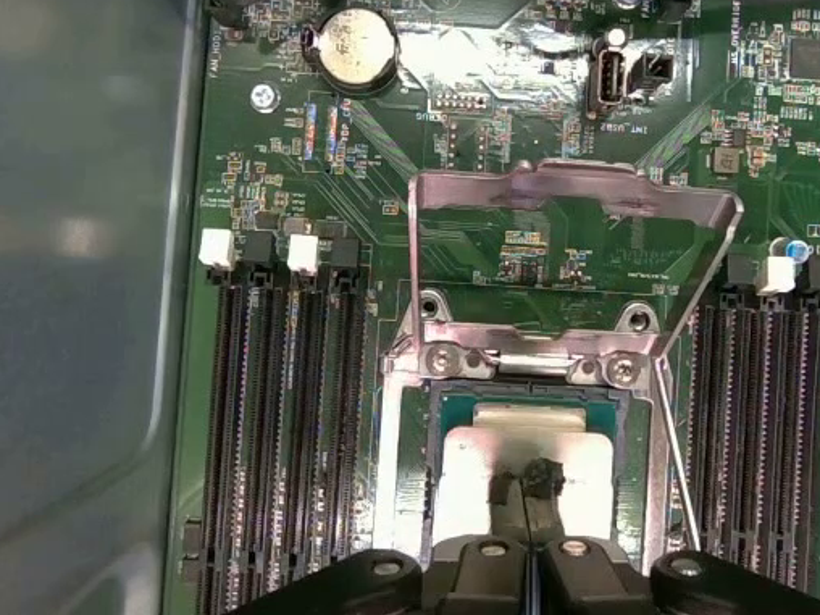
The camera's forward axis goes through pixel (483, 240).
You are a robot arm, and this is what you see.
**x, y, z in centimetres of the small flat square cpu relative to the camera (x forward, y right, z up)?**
(16.0, -0.3, -5.9)

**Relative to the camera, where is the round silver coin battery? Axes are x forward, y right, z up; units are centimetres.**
(16.5, -3.2, 5.0)

